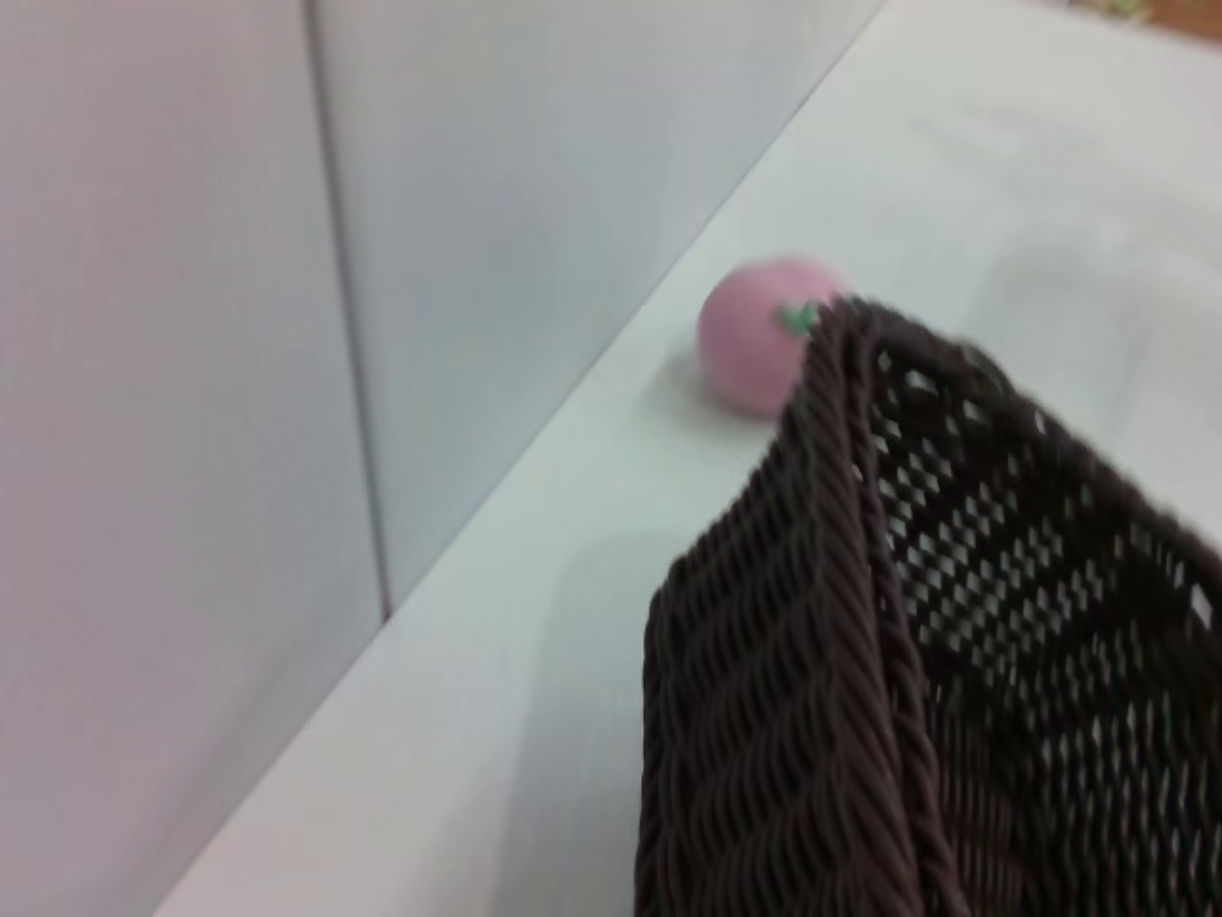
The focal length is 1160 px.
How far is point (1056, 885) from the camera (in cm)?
35.2
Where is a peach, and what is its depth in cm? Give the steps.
Pixel: (760, 335)
Edges: (719, 398), (796, 257)
Apparent size = sqrt((796 - 719)**2 + (398 - 257)**2) = 161 px
Physical size ~ 6.5 cm
Depth = focal length * physical size / apparent size = 1160 * 6.5 / 161 = 46.8 cm
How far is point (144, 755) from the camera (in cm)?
31.1
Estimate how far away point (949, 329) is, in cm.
54.1
